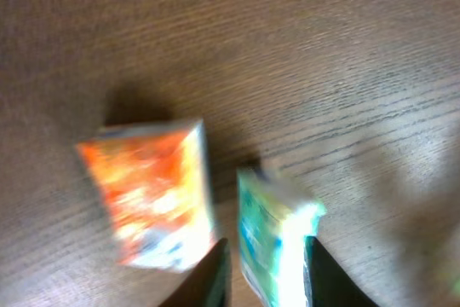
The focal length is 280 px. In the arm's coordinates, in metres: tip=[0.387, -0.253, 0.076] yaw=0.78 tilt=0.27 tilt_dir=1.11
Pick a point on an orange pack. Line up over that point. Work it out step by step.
Orange pack: at (145, 159)
Going straight down, the gripper lands at: (234, 160)
Error right in the image ~ -0.044 m
Error up in the image ~ 0.018 m
Image right, in the arm's axes = (cos(yaw), sin(yaw)) = (cos(0.78), sin(0.78)) = (0.711, 0.703)
Image up, in the arm's axes = (-sin(yaw), cos(yaw)) = (-0.703, 0.711)
Move = error right * image right + error up * image up = -0.044 * (0.711, 0.703) + 0.018 * (-0.703, 0.711) = (-0.044, -0.018) m
New position = tip + move = (0.387, -0.253) + (-0.044, -0.018) = (0.343, -0.271) m
Distance to move = sqrt((-0.044)**2 + (-0.018)**2) = 0.048 m
Lined up to begin with (within 0.02 m)? 0.048 >= 0.02, so no
